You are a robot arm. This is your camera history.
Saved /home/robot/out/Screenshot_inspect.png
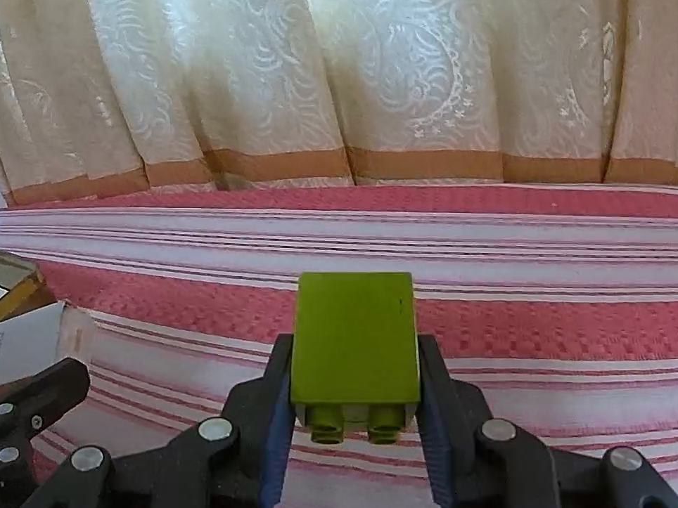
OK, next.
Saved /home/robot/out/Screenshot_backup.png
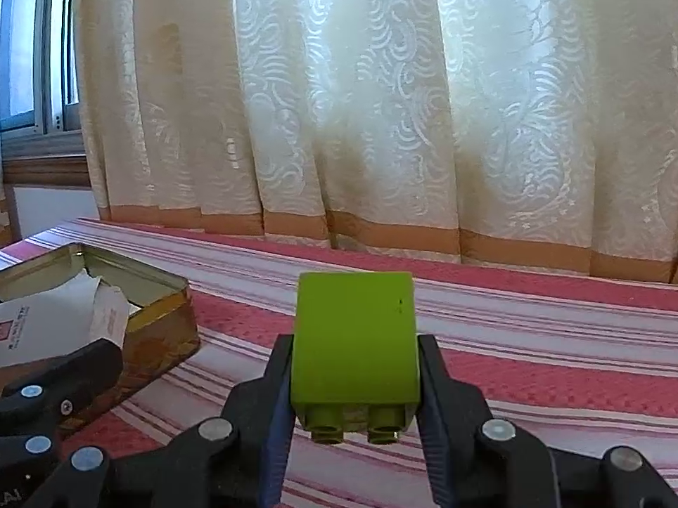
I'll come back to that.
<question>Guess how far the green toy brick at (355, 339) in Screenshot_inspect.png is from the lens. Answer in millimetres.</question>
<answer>Approx. 105 mm</answer>
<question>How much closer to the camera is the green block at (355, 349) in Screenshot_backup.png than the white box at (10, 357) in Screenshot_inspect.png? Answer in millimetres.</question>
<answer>36 mm</answer>
